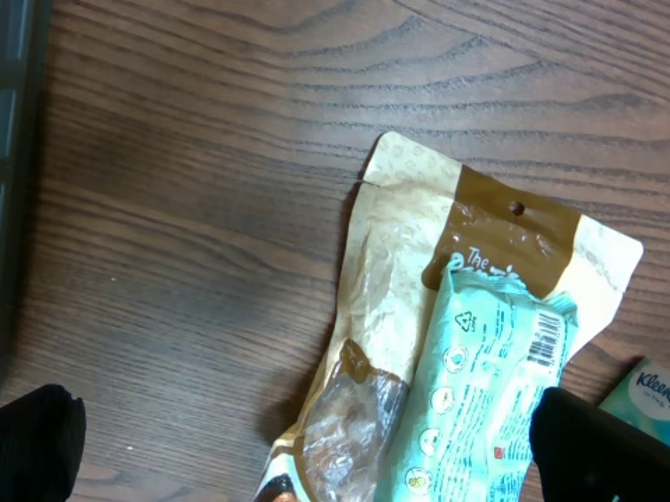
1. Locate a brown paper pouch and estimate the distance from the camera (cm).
(402,237), 22 cm
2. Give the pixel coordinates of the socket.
Can't see any socket
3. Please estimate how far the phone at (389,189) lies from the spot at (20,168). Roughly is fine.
Phone not visible
